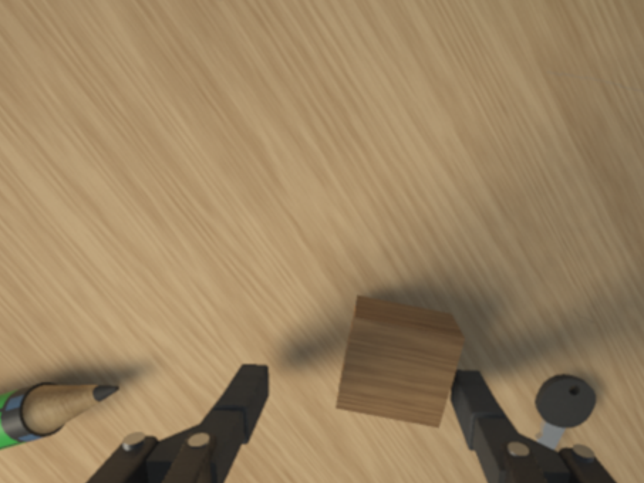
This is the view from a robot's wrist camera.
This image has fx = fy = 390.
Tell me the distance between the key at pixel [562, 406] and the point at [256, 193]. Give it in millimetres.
129 millimetres
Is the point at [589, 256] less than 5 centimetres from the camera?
No
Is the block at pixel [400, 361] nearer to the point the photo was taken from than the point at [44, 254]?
Yes
